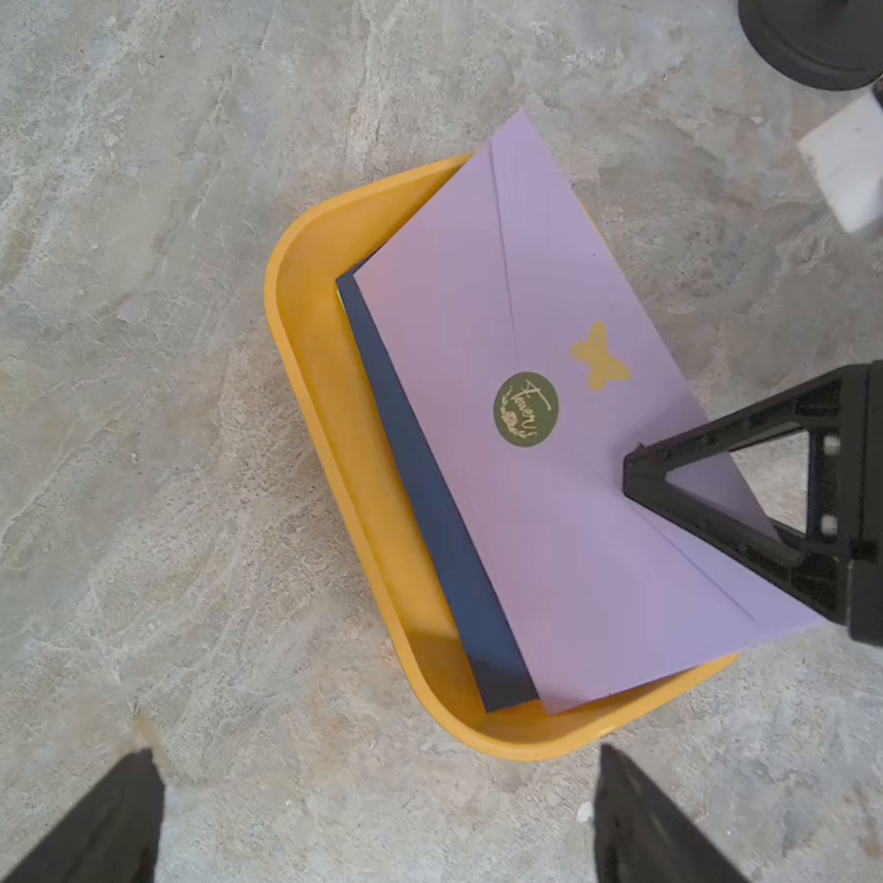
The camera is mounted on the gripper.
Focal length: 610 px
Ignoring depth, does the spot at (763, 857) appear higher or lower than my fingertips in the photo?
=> Lower.
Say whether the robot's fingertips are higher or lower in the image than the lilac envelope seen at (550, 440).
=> Lower.
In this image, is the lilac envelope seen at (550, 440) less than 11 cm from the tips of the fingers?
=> No.
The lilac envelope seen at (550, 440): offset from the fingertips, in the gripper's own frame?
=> 7.4 cm to the right / 4.0 cm down / 17.4 cm forward.
